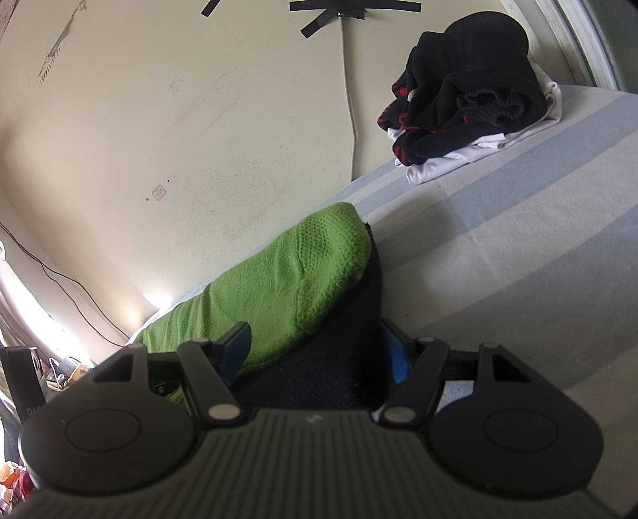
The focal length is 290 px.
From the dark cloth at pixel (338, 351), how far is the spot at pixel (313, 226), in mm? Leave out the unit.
115
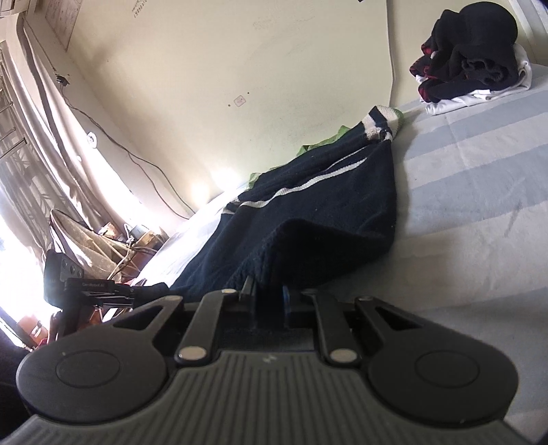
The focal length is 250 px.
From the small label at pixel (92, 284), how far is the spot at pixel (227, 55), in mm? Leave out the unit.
611
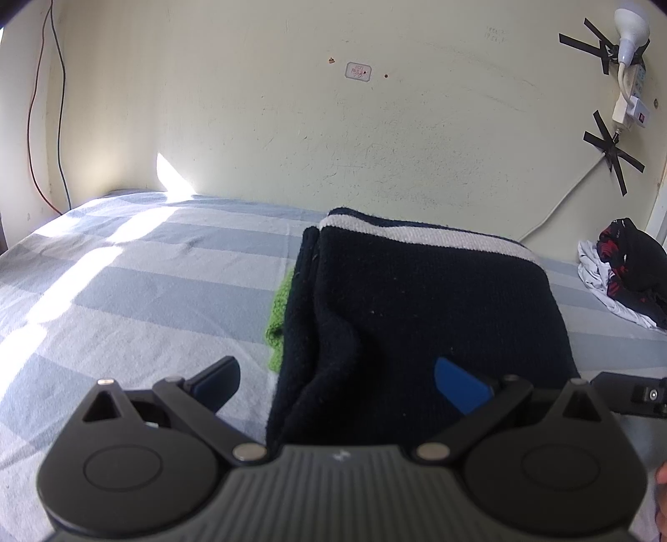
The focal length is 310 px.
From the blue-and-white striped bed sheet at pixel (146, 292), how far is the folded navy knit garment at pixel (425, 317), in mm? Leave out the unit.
212
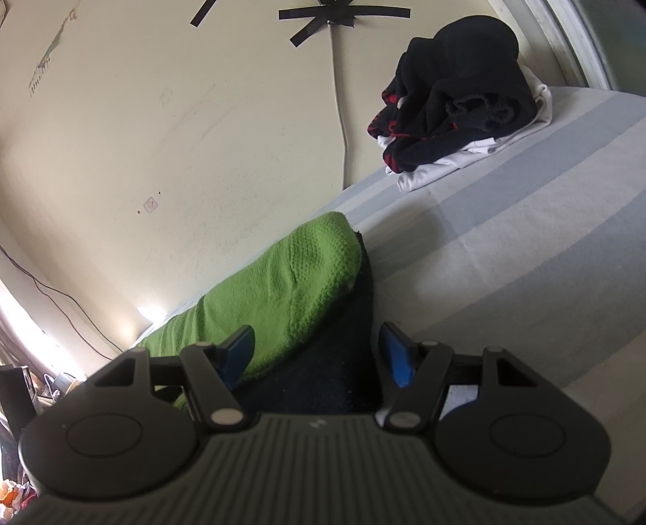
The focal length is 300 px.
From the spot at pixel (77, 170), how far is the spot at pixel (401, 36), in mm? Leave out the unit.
722
